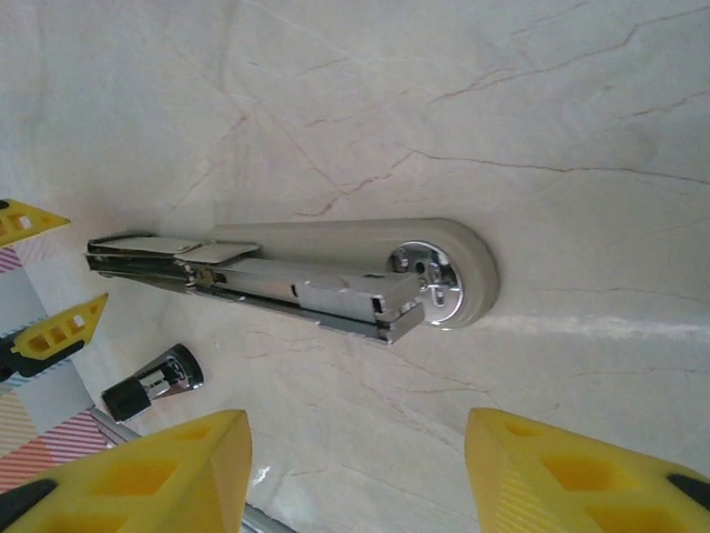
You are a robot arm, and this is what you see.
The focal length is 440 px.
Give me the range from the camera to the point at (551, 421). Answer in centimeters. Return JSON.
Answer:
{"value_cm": 14.0}
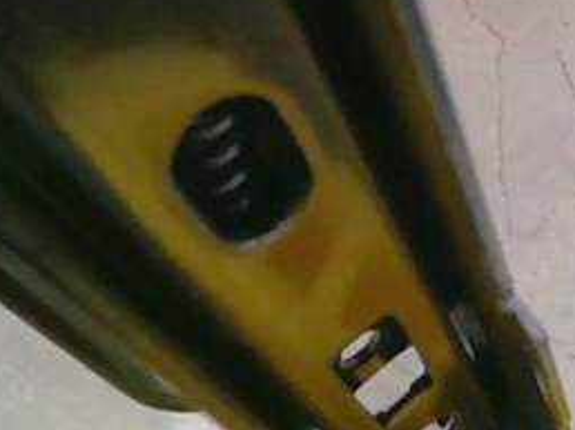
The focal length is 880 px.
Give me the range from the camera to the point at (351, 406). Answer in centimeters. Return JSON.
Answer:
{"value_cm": 6.3}
